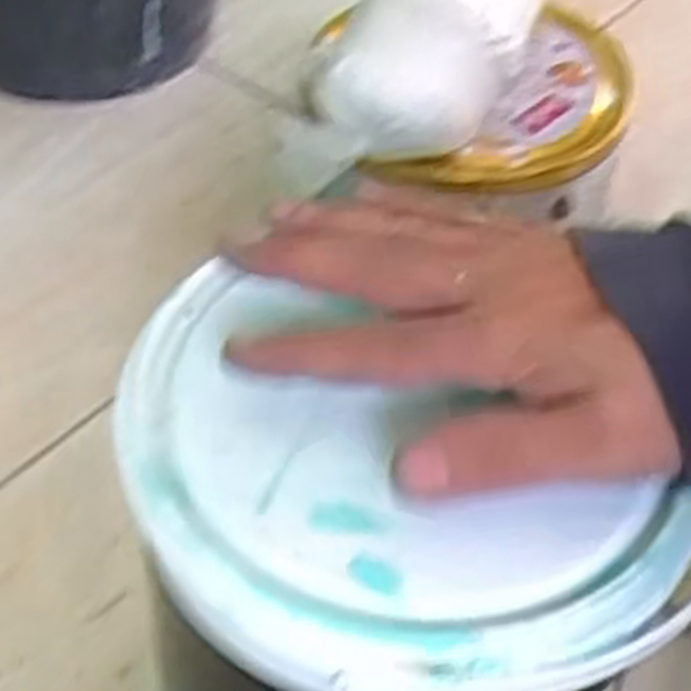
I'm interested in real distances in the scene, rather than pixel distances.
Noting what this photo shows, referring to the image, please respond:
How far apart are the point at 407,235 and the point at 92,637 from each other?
0.833ft

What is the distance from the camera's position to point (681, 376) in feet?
1.153

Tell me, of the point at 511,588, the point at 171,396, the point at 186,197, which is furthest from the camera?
the point at 186,197

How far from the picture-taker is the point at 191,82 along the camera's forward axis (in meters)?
0.826

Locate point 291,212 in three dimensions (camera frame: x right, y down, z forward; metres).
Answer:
(-0.018, -0.044, 0.413)

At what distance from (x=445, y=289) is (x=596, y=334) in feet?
0.159

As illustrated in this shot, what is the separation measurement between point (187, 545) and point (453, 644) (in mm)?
77

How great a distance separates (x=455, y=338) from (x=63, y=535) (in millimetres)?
268

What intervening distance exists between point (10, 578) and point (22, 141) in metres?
0.330

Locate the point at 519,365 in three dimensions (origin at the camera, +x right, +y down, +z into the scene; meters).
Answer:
(0.049, 0.005, 0.361)

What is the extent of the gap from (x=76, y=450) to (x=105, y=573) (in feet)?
0.206

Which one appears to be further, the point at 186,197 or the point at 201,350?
the point at 186,197

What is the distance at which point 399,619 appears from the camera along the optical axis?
0.341 meters

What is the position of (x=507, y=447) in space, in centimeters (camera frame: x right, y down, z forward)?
(4.4, 2.7, 34.7)

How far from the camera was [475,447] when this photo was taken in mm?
348

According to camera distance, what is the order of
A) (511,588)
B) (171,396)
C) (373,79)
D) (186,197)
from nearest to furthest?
(511,588), (171,396), (373,79), (186,197)

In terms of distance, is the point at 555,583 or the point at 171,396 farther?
the point at 171,396

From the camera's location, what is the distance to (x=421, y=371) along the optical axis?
1.203 feet

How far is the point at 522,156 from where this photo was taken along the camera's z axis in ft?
2.217

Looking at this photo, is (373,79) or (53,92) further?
(53,92)

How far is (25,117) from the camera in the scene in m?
0.793

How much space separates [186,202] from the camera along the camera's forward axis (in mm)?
741

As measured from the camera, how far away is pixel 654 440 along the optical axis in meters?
0.349
